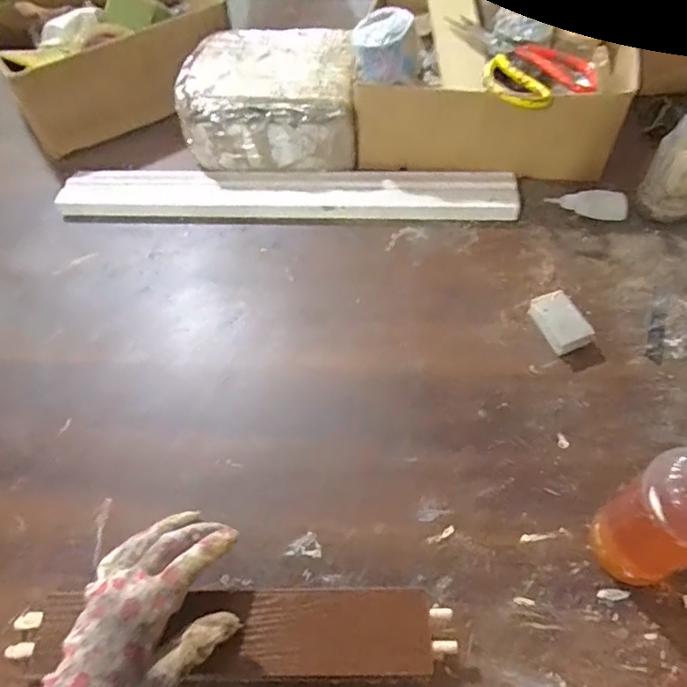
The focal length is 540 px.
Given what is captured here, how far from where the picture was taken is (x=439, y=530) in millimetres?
461

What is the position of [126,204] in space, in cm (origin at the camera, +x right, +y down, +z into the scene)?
(-27.6, -17.7, 68.8)

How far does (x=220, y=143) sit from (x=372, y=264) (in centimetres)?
24.7

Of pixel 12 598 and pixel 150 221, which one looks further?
pixel 150 221

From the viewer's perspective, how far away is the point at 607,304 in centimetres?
56.6

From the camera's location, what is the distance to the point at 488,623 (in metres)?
0.419

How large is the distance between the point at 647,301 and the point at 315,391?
0.359 metres

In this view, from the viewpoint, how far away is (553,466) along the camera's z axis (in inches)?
19.07

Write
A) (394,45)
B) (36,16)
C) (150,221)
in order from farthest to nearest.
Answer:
1. (36,16)
2. (150,221)
3. (394,45)

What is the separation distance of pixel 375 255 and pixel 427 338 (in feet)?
0.403

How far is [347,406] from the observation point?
1.757ft

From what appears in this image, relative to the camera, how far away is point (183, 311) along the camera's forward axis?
61.4cm

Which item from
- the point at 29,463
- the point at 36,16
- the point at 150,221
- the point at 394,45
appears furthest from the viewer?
the point at 36,16

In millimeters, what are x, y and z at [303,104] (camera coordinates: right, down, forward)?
(-47, -282, 636)

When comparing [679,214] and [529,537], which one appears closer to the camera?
[529,537]

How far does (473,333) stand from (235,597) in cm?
33.6

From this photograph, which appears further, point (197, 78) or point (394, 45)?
point (197, 78)

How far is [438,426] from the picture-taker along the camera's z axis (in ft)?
1.684

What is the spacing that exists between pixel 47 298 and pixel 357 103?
0.422 metres

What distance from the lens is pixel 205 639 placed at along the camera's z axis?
35.6 centimetres

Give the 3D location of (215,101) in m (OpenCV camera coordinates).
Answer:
(-0.151, -0.286, 0.639)

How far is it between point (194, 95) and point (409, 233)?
1.017 feet

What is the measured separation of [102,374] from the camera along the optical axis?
1.892ft
